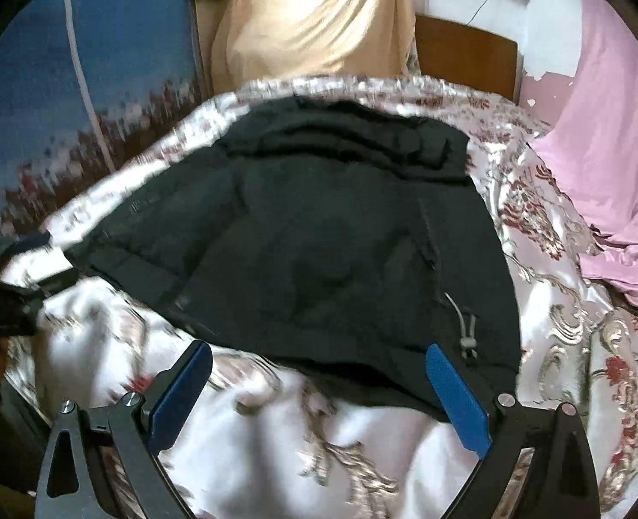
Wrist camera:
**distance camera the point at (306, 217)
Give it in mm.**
Close to 259 mm.

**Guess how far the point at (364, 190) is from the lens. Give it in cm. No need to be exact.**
28 cm or so.

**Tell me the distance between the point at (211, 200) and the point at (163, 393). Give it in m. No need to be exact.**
Straight line: 0.24 m.

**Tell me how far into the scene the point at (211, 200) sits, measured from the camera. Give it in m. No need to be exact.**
Maybe 0.27 m.

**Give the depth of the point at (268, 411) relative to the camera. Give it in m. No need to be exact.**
Roughly 0.12 m.

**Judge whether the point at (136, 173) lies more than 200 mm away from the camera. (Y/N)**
Y

